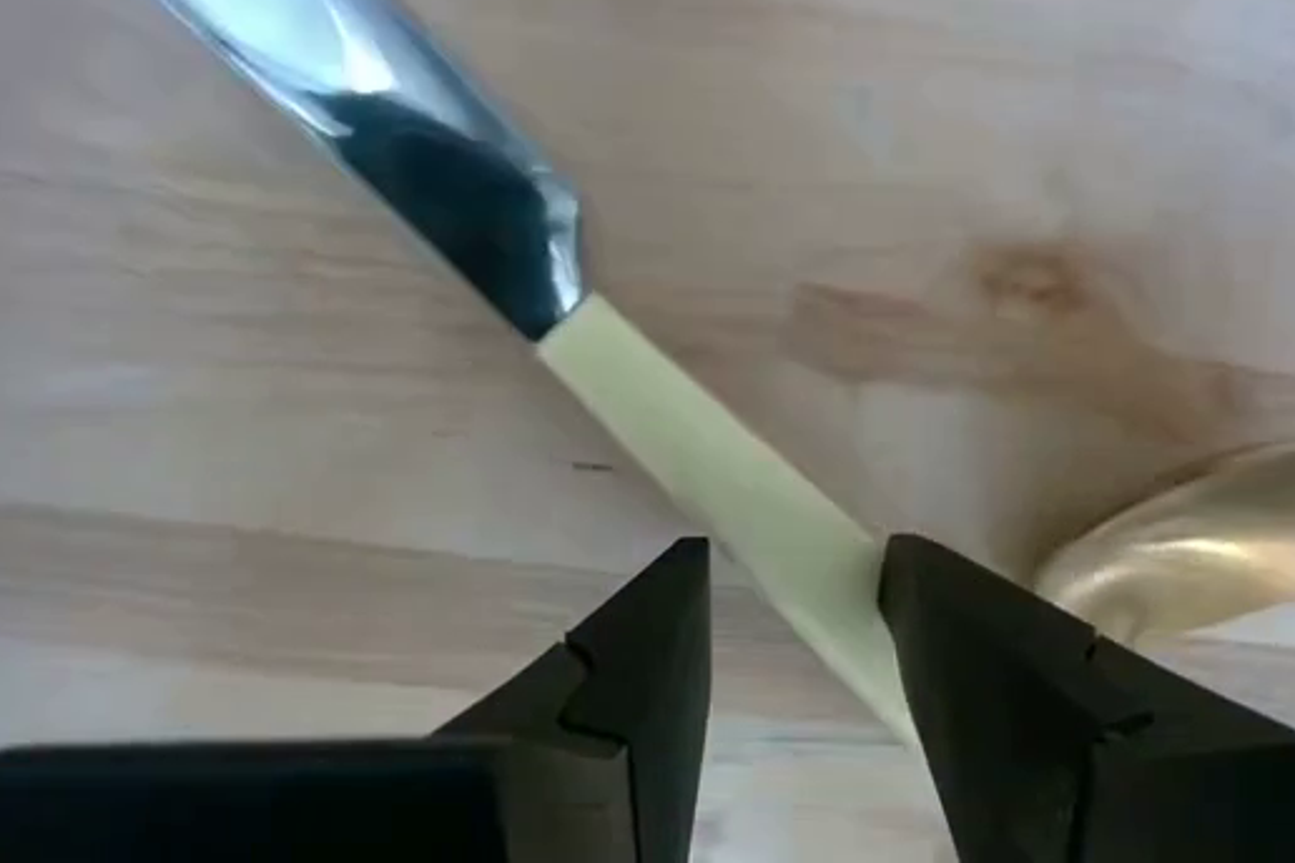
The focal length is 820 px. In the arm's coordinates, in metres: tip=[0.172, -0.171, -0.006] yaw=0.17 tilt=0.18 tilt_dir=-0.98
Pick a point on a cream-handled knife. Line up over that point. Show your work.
Cream-handled knife: pixel (726, 485)
Going straight down, the gripper lands at: (795, 560)
Error right in the image ≈ -0.009 m
Error up in the image ≈ 0.013 m
Image right, in the arm's axes = (cos(yaw), sin(yaw)) = (cos(0.17), sin(0.17)) = (0.986, 0.169)
Image up, in the arm's axes = (-sin(yaw), cos(yaw)) = (-0.169, 0.986)
Move = error right · image right + error up · image up = -0.009 · (0.986, 0.169) + 0.013 · (-0.169, 0.986) = (-0.011, 0.011) m
Target = tip + move = (0.172, -0.171) + (-0.011, 0.011) = (0.161, -0.160) m
Length of the move = √((-0.011)² + 0.011²) = 0.016 m
Lined up before the move (within 0.02 m)? 0.016 < 0.02, so yes
